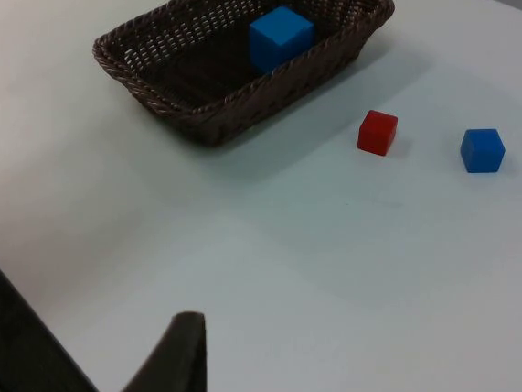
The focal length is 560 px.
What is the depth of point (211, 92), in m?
0.62
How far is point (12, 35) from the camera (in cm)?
73.6
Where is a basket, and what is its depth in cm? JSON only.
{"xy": [152, 96], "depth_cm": 52.1}
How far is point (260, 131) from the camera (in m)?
0.58
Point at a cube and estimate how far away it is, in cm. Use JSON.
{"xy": [281, 37], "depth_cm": 58.0}
